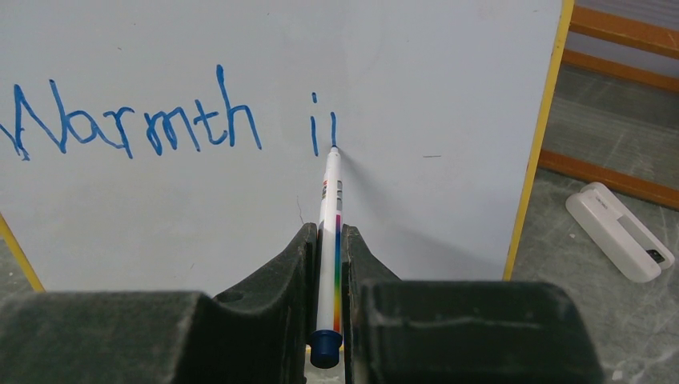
Measured from the camera, is the spot at pixel (662, 198) farther than the spot at pixel (139, 201)? -> Yes
Measured from the camera, is the spot at pixel (534, 356) farther than the spot at pixel (222, 253)? -> No
Measured from the camera, is the spot at pixel (651, 290) farther than the spot at pixel (522, 86)? -> Yes
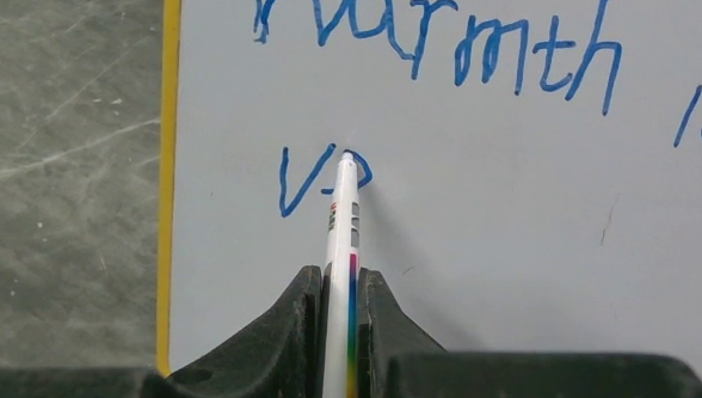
Measured from the camera, is the spot at pixel (504, 194) farther than the spot at pixel (115, 144)? -> No
Measured from the camera, is the spot at pixel (247, 134) farther than the spot at pixel (428, 340)? -> Yes
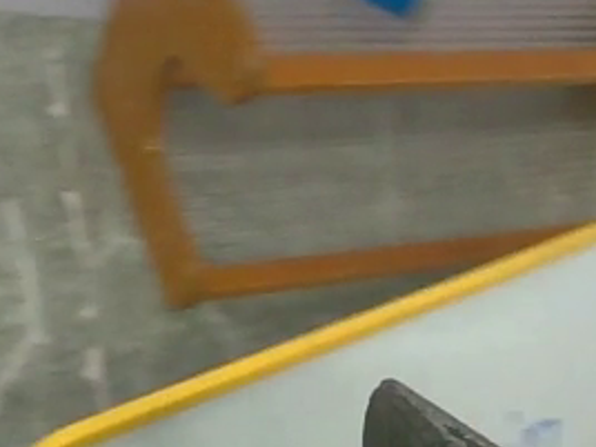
Measured from the camera, is the spot at pixel (412, 301) farther than the spot at pixel (83, 190)? -> No
Measured from the camera, is the spot at pixel (356, 87) farther than the spot at pixel (499, 32)? -> No
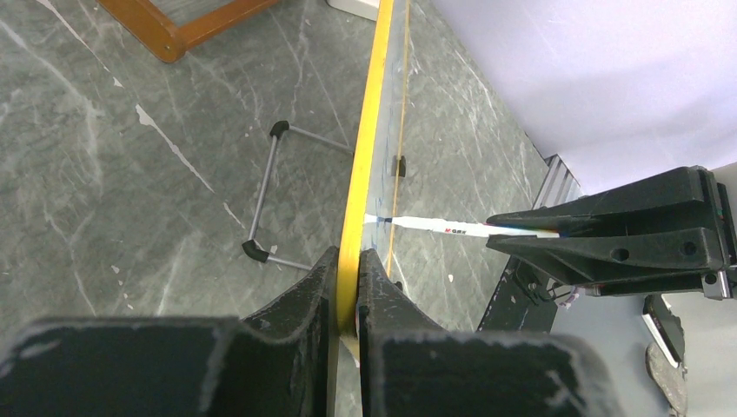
Measured from the camera, is the spot at pixel (149, 133) farther than the spot at pixel (296, 49)? -> No
Measured from the camera, is the spot at pixel (57, 163) farther than the spot at pixel (663, 125)? -> No
